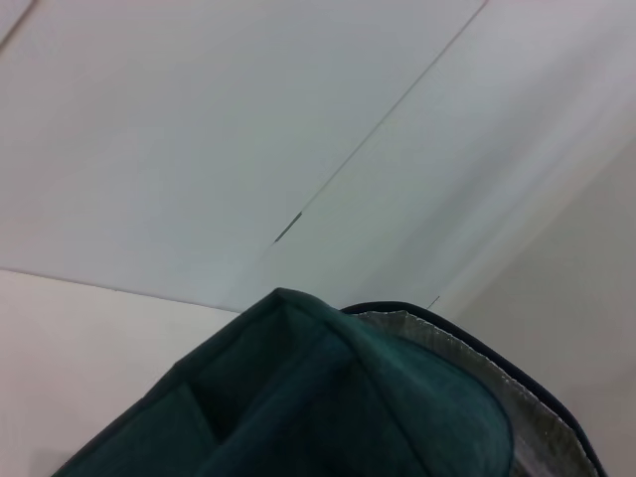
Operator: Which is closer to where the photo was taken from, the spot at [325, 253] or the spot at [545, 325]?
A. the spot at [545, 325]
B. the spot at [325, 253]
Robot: B. the spot at [325, 253]
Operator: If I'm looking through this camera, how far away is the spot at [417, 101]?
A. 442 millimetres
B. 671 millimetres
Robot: B. 671 millimetres
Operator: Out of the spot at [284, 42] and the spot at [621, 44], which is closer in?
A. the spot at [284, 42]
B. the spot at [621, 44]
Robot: A. the spot at [284, 42]
